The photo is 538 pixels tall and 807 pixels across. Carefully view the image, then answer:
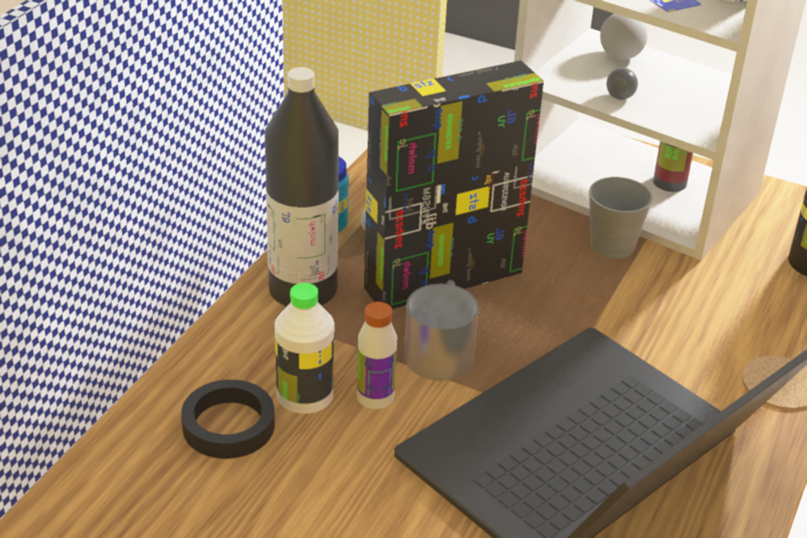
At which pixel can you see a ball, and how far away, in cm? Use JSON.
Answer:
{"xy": [623, 37], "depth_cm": 184.9}

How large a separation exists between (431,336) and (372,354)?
0.087m

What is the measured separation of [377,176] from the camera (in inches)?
62.61

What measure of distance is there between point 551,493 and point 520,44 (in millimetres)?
650

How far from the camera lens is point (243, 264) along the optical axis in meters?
2.381

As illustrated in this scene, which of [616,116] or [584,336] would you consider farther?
[616,116]

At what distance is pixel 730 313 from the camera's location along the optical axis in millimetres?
1714

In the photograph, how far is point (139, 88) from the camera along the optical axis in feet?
6.271

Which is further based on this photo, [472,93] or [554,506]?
[472,93]

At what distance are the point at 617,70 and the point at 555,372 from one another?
17.54 inches

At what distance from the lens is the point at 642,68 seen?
187.6 centimetres

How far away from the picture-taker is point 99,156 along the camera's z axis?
1.870 m

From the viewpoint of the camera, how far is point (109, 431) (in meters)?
1.503

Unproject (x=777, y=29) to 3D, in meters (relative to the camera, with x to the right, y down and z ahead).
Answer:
(0.471, -0.302, 1.690)

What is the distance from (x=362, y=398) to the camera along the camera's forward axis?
5.074 feet

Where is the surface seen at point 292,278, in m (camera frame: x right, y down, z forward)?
(-0.137, 0.012, 1.661)

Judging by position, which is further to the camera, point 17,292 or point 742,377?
point 17,292

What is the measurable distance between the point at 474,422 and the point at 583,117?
2039mm

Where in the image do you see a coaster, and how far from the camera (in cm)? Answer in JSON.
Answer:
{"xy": [788, 392], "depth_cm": 159.2}
